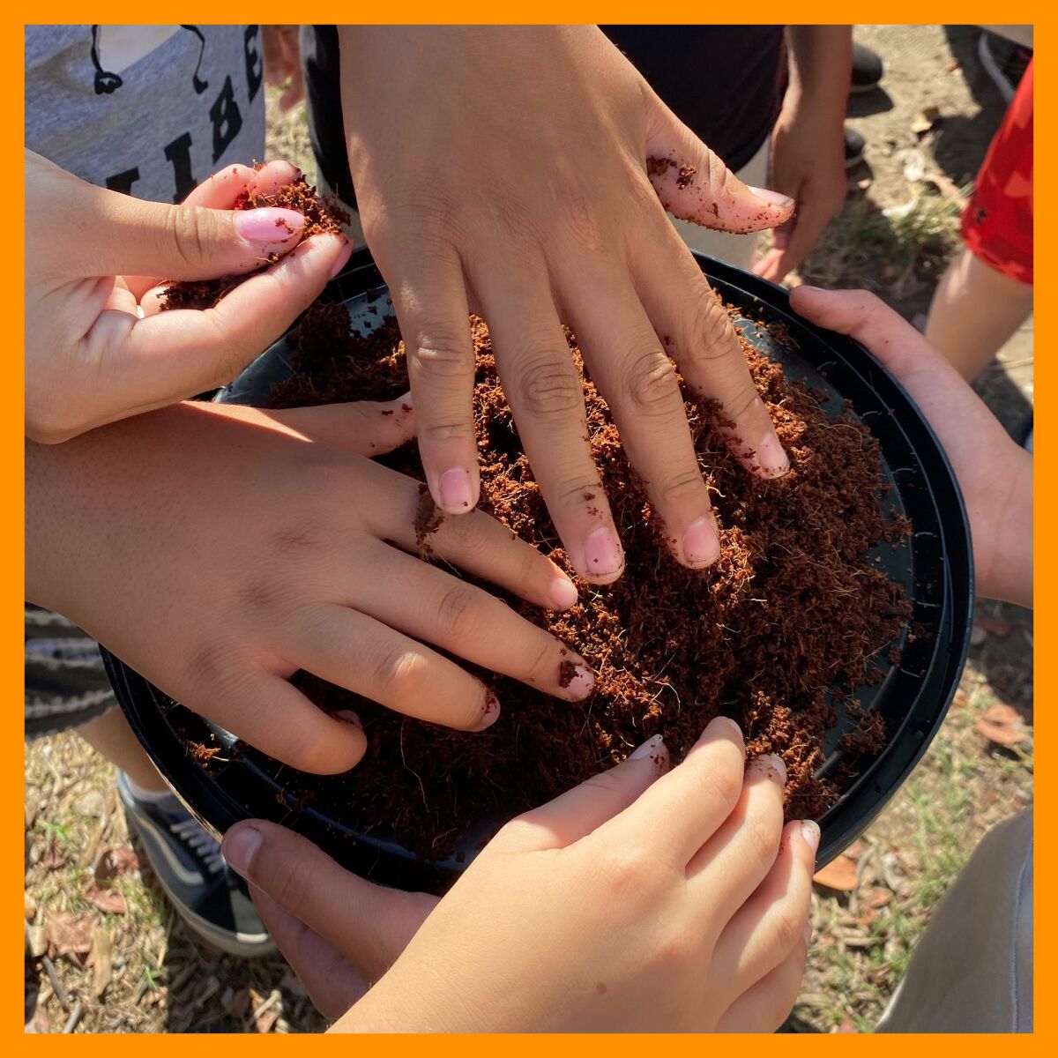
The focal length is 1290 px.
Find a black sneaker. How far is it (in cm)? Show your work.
Location: (196, 874)
Endpoints: (120, 772), (257, 954)
Apparent size = √((257 - 120)² + (954 - 772)²) = 228 px
Physical size ≈ 15.2 cm
Depth = focal length · physical size / apparent size = 1290 · 15.2 / 228 = 86.0 cm
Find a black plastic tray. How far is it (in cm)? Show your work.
Location: (897, 695)
Endpoints: (154, 758), (961, 504)
Apparent size = √((961 - 154)² + (758 - 504)²) = 846 px
Physical size ≈ 34.7 cm
Depth = focal length · physical size / apparent size = 1290 · 34.7 / 846 = 52.9 cm
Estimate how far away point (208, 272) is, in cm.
49.2
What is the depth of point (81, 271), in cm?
47.7
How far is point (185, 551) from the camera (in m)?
0.519
